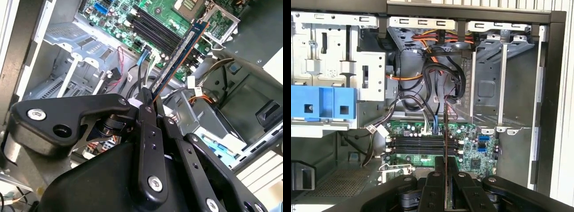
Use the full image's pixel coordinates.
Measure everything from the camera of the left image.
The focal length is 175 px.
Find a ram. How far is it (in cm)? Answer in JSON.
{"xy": [181, 58], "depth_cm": 13.0}
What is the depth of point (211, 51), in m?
0.341
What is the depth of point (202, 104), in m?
0.356
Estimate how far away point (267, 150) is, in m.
0.255
